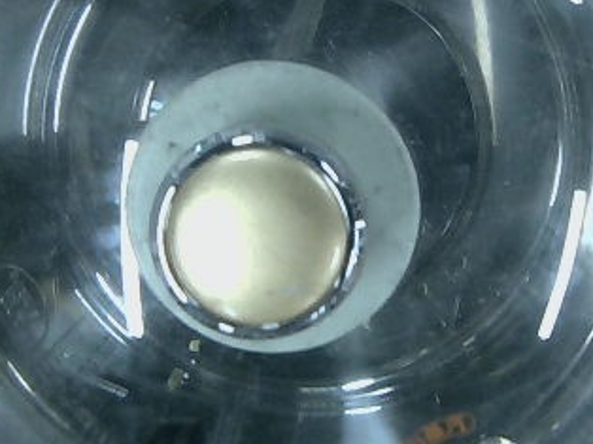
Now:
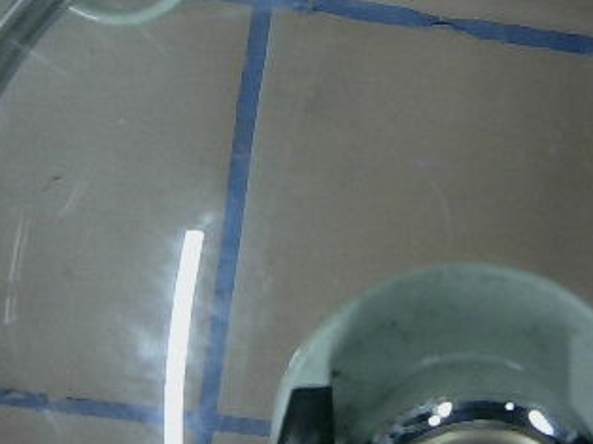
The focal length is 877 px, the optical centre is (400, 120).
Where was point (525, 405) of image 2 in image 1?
moved
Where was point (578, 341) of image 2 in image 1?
moved
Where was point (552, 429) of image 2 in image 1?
moved
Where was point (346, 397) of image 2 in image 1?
moved
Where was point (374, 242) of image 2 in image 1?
out of view
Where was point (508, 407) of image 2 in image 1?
moved
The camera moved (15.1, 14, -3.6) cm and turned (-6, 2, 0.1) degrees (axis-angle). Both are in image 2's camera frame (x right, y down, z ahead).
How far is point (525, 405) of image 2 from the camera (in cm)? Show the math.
Match in image 1: it moved, so can't triangulate
Depth ≈ 13.6 cm
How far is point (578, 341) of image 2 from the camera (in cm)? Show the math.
Match in image 1: it moved, so can't triangulate
Depth ≈ 15.4 cm
